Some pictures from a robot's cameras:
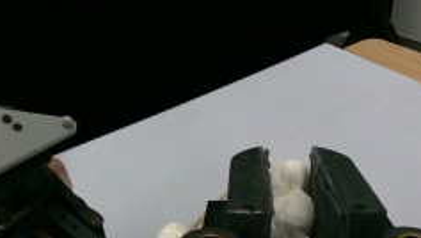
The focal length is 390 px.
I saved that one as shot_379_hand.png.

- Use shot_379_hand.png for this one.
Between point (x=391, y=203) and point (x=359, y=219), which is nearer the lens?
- point (x=359, y=219)
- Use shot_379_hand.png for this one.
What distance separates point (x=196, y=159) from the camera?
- 18.1 in
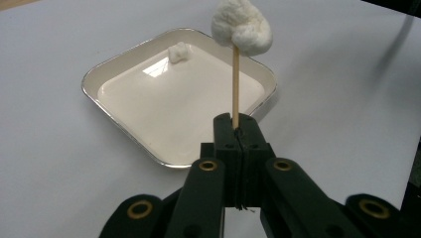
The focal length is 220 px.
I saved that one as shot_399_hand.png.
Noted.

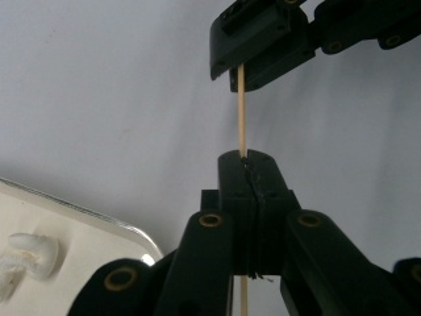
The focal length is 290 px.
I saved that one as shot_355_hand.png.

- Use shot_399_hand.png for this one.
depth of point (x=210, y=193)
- 2.3 in
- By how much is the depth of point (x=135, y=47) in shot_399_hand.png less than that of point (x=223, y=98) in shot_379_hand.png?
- 13.1 in
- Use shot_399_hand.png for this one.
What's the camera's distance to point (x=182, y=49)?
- 9.6 in
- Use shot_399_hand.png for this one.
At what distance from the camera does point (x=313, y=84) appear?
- 9.7 in
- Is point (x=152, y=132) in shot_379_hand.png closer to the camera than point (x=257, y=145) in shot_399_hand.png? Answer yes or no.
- no
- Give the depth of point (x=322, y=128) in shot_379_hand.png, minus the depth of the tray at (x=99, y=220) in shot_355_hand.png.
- 11.9 in
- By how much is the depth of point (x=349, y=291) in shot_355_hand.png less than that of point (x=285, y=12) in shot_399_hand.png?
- 12.1 in
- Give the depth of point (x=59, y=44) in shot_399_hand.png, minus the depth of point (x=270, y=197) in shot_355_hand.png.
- 7.4 in
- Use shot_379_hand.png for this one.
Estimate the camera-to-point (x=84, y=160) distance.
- 20.4 in
